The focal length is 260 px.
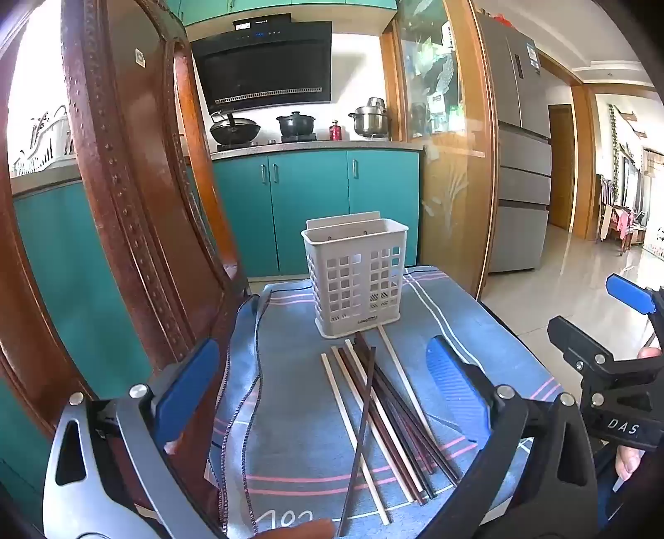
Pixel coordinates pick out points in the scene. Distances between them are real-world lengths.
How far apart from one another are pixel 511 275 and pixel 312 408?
175.8cm

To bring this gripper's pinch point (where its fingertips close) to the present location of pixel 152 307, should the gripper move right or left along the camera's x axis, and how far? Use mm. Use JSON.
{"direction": "left", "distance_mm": 127}

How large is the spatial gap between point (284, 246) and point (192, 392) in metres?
1.384

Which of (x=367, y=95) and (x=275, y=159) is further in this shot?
(x=367, y=95)

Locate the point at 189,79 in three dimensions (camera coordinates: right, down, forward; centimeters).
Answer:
(-21.5, -30.7, 28.9)

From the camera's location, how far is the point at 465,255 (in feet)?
3.266

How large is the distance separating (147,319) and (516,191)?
5.882 feet

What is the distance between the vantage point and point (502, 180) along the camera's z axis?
118.1 centimetres

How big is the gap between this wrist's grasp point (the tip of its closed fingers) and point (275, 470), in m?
0.164

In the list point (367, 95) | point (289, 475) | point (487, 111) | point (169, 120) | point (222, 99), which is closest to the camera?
point (289, 475)

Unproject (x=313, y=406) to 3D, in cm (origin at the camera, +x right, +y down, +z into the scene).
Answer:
(-0.9, 15.7, 25.6)

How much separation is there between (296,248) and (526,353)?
4.236ft

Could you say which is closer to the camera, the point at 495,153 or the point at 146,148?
the point at 146,148

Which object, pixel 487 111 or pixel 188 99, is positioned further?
pixel 487 111

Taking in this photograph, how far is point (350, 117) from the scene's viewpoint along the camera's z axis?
1.613 meters

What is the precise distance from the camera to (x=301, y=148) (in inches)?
48.29

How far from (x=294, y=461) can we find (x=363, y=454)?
0.066 metres

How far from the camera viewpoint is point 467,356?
29.2cm

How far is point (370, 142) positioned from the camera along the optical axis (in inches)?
48.73

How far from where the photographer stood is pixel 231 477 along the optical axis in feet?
0.527

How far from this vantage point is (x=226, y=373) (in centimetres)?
30.7

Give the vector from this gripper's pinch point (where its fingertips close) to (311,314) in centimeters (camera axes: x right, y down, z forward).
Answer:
(-1.7, 4.6, 30.1)

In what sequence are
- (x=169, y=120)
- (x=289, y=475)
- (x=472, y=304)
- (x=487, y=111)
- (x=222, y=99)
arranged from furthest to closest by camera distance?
(x=222, y=99) → (x=487, y=111) → (x=472, y=304) → (x=169, y=120) → (x=289, y=475)

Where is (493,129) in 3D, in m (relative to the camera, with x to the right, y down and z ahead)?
(0.616, -0.494, 0.658)

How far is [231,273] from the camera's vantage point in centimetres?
39.9

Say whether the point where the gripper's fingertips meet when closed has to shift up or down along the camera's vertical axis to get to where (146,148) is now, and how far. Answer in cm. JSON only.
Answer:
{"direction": "up", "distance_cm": 14.8}

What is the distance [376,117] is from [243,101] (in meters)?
0.930
